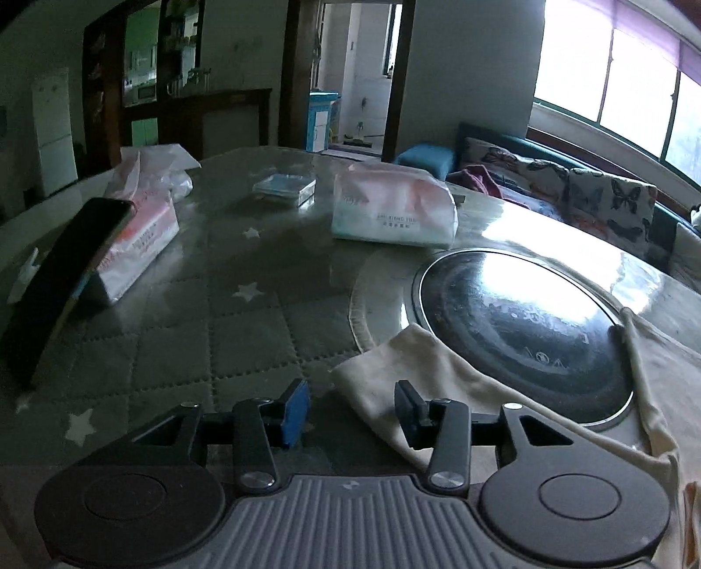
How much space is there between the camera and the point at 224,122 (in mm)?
2025

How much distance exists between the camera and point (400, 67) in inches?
61.64

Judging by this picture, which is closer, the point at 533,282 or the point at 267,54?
the point at 533,282

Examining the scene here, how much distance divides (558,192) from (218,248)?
1799mm

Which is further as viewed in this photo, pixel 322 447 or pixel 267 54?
pixel 267 54

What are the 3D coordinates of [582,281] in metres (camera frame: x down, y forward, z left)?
(-0.033, 0.334, -0.288)

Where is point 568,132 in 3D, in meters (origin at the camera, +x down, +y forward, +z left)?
(-1.342, 1.821, -1.643)

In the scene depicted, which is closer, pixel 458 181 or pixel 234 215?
pixel 234 215

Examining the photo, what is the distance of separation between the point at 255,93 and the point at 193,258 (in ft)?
7.092

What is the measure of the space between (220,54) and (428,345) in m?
2.680

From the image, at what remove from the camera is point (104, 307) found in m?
0.213

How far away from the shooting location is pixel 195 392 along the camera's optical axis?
6.70 inches

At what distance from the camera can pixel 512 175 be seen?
147.8 centimetres

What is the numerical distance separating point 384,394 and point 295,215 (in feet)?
0.854

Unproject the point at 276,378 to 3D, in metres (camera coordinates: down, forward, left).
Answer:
(0.042, 0.186, 0.045)

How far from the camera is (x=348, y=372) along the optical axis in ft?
0.575

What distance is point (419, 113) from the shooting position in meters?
1.702

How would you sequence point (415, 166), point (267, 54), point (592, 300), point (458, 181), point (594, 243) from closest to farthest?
point (592, 300)
point (594, 243)
point (415, 166)
point (458, 181)
point (267, 54)

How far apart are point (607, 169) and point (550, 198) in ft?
2.748

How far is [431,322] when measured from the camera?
0.805 feet

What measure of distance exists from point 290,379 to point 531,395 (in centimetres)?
16.1

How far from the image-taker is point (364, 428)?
0.166 metres

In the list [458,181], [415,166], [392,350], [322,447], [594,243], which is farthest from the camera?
[458,181]
